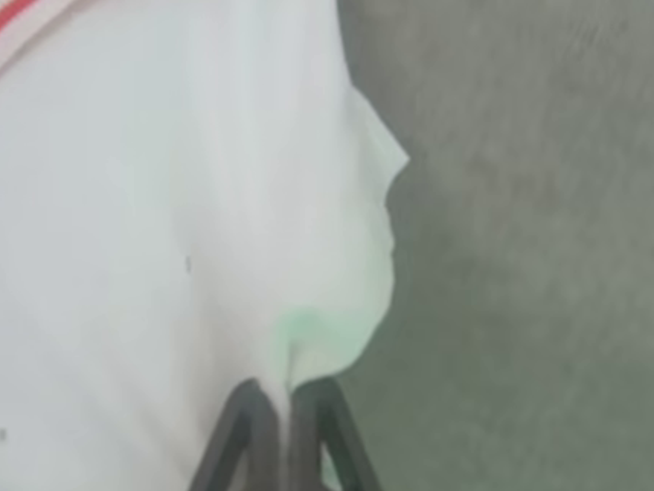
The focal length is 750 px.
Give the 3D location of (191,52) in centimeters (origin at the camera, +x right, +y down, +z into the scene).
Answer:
(-2.5, -3.6, 14.0)

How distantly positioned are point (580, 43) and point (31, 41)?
4.68 inches

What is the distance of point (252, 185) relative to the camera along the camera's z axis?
0.130m

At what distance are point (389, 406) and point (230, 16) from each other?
0.086m

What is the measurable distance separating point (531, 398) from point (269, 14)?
0.094 metres

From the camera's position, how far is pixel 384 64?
0.175 meters

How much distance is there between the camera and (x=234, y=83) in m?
0.137

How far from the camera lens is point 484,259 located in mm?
166

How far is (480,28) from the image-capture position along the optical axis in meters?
0.177

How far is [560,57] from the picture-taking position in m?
0.175

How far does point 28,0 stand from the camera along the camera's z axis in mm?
146

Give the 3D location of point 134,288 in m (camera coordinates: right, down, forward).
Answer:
(-0.034, 0.008, 0.131)

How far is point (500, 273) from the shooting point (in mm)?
166

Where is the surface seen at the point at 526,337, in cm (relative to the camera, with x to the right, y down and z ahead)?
(4.2, 2.0, 16.3)

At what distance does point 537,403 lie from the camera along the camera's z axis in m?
0.161
